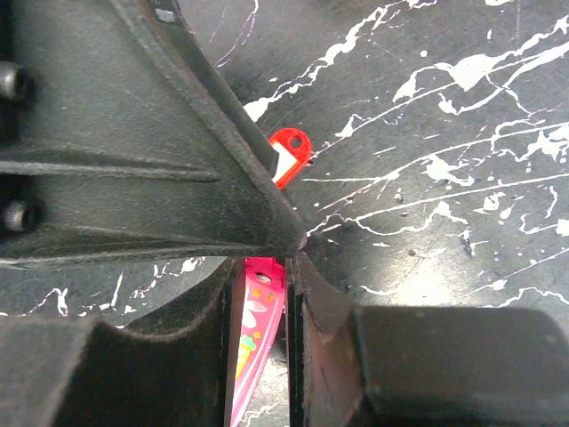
Estimate the camera's range to pixel (476, 93). In centimeters, please. Answer in a sentence.
I'd say 15.9 cm.
Pixel (190, 273) — depth? In centimeters, please. Tell me briefly.
Maybe 18.1 cm.
Determine whether pixel (308, 289) is located at a distance greater than 4.5 cm from the camera. (yes/no)
Yes
Pixel (212, 186) — depth? In centimeters, please. Answer in a sentence.
It's 9.2 cm away.
